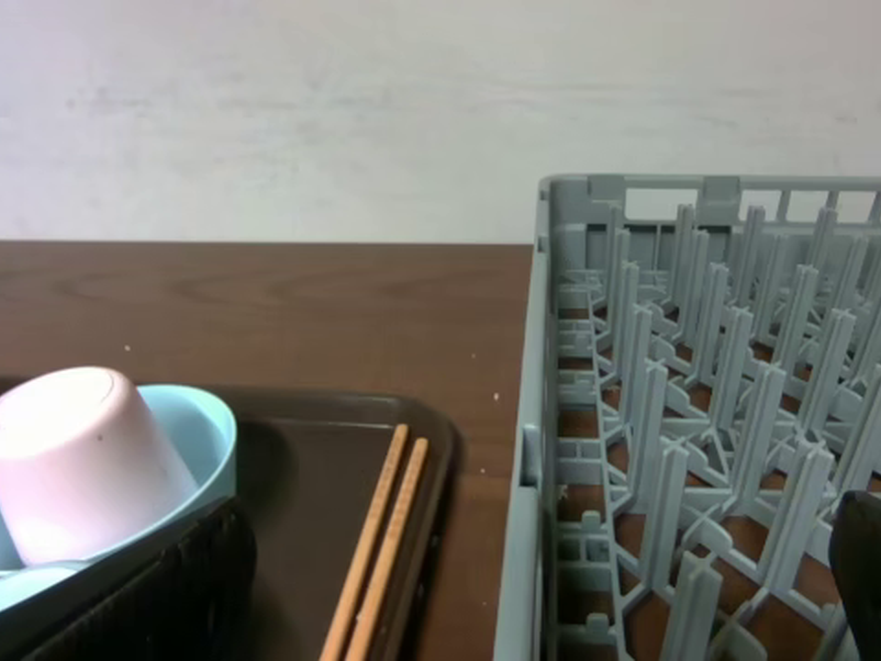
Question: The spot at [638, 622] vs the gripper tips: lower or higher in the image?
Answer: lower

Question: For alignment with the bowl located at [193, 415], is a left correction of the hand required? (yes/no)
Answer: yes

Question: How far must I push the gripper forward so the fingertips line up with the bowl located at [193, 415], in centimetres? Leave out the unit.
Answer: 19.5

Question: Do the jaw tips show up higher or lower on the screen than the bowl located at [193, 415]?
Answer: lower

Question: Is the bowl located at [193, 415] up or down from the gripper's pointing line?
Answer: down

